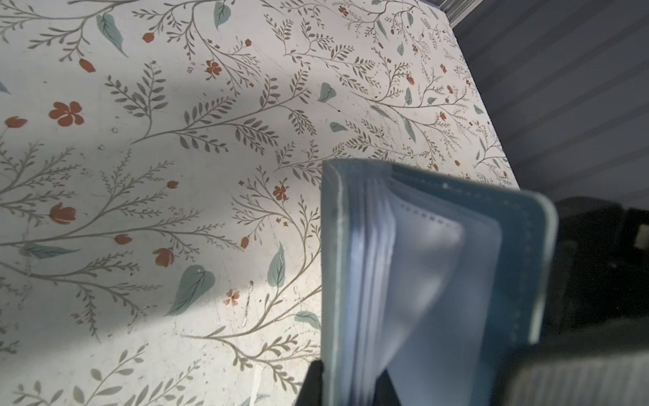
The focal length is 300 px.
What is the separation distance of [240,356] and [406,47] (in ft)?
1.483

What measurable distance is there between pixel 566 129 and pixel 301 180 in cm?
51.6

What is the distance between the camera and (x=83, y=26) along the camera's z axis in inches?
8.71

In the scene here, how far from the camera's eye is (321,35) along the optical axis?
1.184ft

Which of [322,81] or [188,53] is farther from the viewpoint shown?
[322,81]

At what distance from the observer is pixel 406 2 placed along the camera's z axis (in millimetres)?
514

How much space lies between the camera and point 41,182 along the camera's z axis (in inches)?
7.19

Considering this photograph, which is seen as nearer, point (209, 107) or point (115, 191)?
point (115, 191)

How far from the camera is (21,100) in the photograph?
0.190 meters

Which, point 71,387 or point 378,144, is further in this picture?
point 378,144

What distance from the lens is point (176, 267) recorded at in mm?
204

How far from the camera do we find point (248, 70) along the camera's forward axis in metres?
0.286

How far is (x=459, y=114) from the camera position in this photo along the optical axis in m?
0.494

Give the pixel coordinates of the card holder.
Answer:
(517,250)

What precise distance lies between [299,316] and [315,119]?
0.179m

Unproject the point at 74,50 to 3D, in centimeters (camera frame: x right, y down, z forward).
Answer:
(-16.4, -9.4, 21.4)

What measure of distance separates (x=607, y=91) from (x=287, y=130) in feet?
1.746

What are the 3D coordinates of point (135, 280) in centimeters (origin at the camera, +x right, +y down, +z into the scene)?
(-11.2, 4.3, 19.1)

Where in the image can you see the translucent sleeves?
(427, 260)
